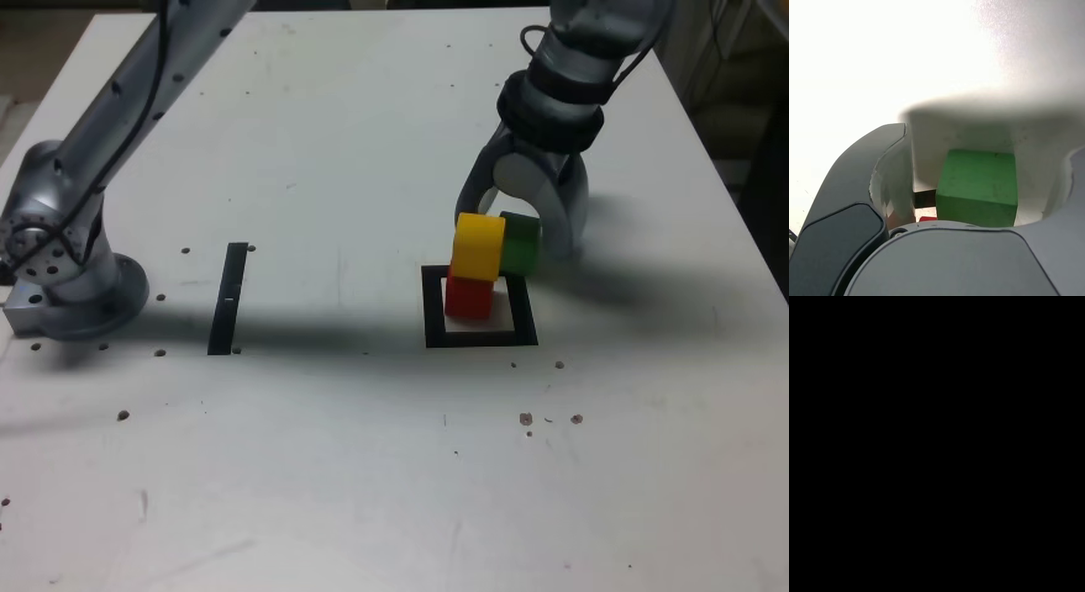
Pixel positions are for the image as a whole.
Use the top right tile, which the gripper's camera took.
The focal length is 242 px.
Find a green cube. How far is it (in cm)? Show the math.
Position in the image: (978, 185)
Edge pixels: (938, 184), (1017, 191)
Apparent span = √((1017 − 938)² + (191 − 184)²) = 79 px
Actual span ≈ 3.9 cm
Depth = focal length × actual span / apparent span = 242 × 3.9 / 79 = 11.9 cm
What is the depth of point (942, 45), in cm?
11.8
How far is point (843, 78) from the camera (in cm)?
14.6
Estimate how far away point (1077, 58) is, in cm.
10.4
